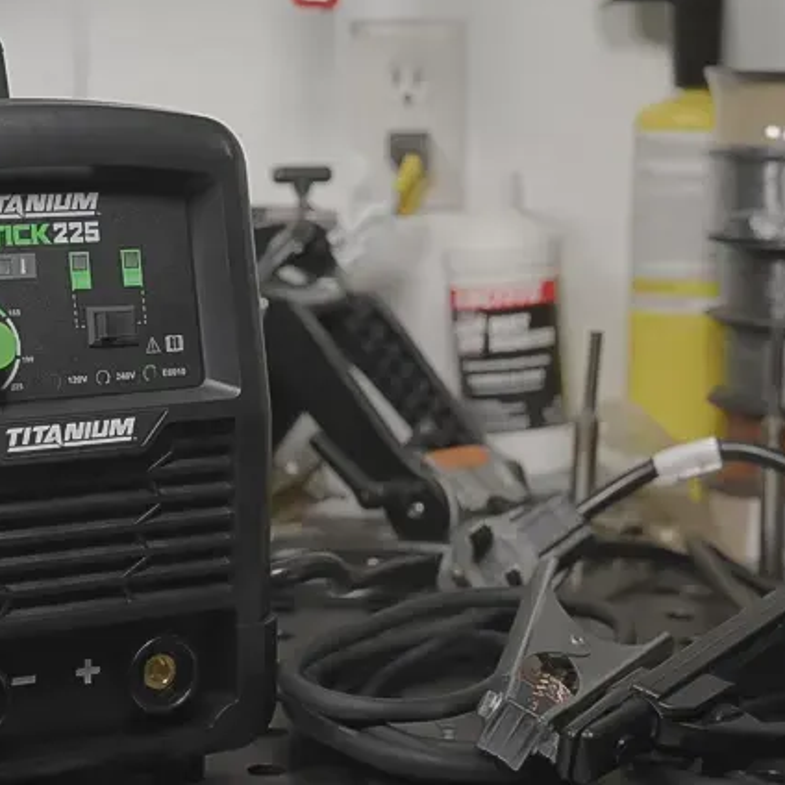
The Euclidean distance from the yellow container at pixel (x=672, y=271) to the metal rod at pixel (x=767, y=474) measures 0.20 m.
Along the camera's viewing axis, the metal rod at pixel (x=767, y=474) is 1.49 m out.
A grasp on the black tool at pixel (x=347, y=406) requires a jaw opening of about 0.09 m.
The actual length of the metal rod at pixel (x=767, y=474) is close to 0.13 m.
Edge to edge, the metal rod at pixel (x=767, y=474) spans 0.01 m.
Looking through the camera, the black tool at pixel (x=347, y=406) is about 1.52 m away.
